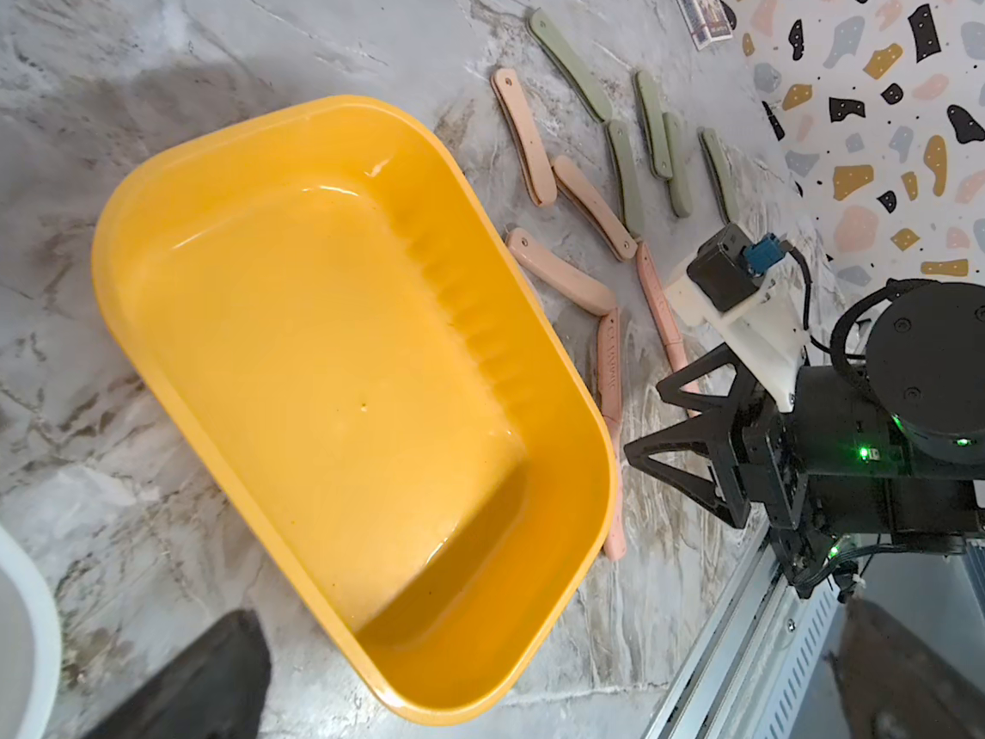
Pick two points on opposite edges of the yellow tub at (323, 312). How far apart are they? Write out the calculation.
Actual size ≈ 23.9 cm
Opposite edges: (203, 138), (553, 622)
Size in the image = √((553 - 203)² + (622 - 138)²) = 597 px
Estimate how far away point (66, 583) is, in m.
0.214
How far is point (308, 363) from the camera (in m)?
0.282
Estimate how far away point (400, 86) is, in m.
0.361
